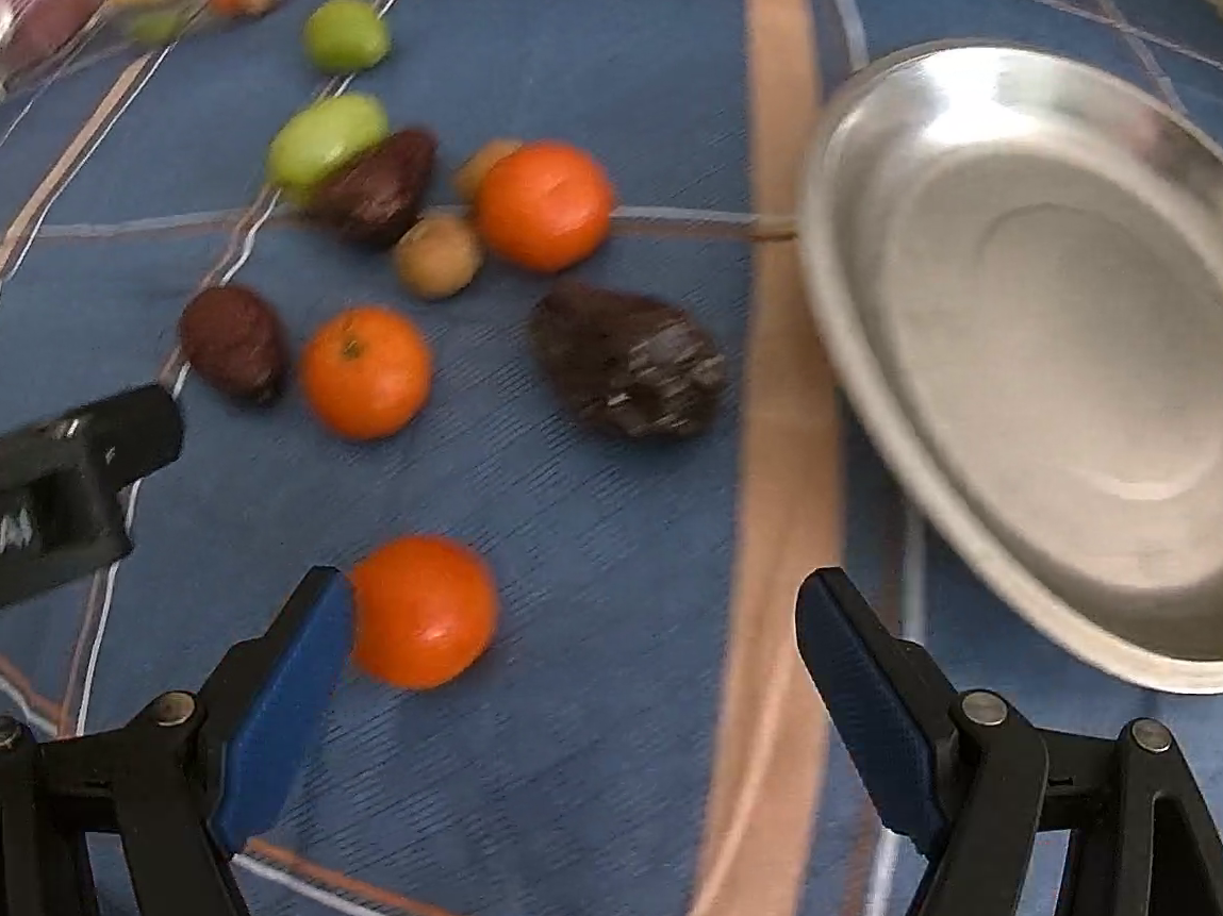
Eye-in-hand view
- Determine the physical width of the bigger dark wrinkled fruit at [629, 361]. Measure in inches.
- 1.4 inches
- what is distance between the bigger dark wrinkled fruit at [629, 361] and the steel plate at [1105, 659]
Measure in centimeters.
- 12.7 centimeters
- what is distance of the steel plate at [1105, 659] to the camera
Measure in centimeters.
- 9.3 centimeters
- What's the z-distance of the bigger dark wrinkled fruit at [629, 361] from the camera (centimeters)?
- 14.7 centimeters
